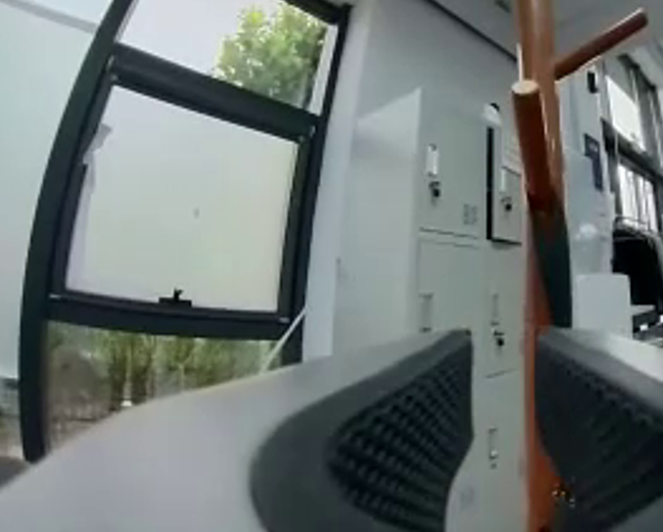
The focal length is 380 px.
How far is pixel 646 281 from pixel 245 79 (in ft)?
11.102

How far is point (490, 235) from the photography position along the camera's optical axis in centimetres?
122.1

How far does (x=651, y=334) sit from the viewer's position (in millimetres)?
1982

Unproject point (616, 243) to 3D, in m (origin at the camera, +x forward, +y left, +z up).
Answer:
(2.827, -2.501, 0.068)

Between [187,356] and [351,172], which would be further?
[187,356]

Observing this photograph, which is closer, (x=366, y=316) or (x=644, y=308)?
(x=366, y=316)

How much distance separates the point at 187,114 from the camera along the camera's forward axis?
1526 millimetres

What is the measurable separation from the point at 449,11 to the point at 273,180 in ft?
4.448

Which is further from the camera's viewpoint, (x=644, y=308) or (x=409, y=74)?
(x=644, y=308)

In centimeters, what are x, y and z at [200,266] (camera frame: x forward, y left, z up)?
(160.0, 50.1, -1.1)

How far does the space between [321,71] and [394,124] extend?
78.6 cm

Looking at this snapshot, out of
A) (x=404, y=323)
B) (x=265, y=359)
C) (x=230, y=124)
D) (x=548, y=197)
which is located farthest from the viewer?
(x=265, y=359)

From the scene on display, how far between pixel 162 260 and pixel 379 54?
123.4cm

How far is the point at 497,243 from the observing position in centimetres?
124.7

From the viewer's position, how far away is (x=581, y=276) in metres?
1.554

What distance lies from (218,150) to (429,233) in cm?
96.0

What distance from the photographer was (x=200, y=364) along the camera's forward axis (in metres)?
1.656

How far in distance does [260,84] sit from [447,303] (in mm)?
1263

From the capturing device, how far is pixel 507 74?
2.082 m

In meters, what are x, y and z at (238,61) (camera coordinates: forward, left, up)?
(1.631, 0.467, 0.852)

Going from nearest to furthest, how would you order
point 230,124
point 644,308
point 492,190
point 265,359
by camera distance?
1. point 492,190
2. point 230,124
3. point 265,359
4. point 644,308

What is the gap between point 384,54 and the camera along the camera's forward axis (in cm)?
160.9

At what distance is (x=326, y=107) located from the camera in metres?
1.735
